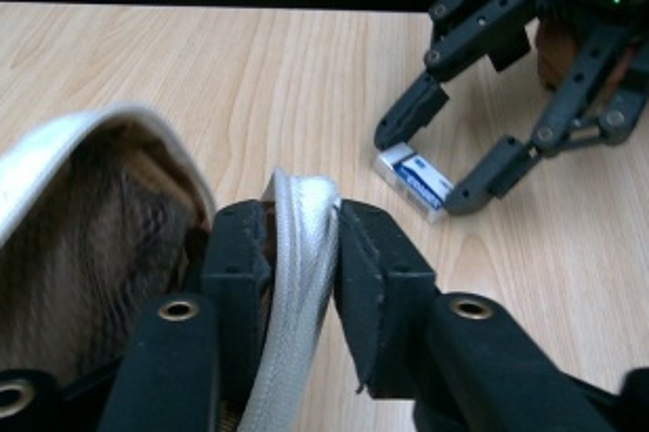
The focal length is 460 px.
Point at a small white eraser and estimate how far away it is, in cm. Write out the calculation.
Location: (406, 170)
Endpoints: (401, 194), (430, 164)
Size in the image = sqrt((430 - 401)**2 + (194 - 164)**2) = 42 px
Real size ~ 2.0 cm
Depth = focal length * real size / size in the image = 460 * 2.0 / 42 = 21.9 cm
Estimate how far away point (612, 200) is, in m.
0.215
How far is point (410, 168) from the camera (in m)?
0.219
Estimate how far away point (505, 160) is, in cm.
18.4
